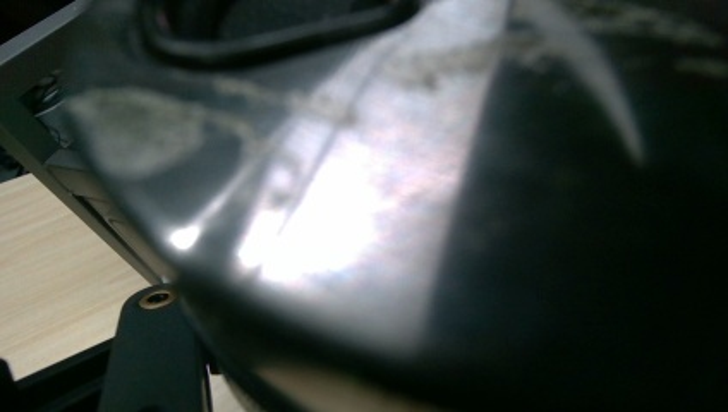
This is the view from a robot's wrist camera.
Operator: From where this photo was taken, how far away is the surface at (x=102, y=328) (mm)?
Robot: About 261mm from the camera.
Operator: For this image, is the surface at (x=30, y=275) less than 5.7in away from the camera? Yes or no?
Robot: No.
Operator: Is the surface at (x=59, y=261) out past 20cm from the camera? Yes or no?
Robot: Yes.
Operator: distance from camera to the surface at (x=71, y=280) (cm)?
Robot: About 28.9cm.
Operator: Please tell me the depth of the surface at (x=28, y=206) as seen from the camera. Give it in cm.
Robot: The depth is 34.7cm.
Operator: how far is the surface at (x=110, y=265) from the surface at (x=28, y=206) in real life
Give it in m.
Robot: About 0.131m.
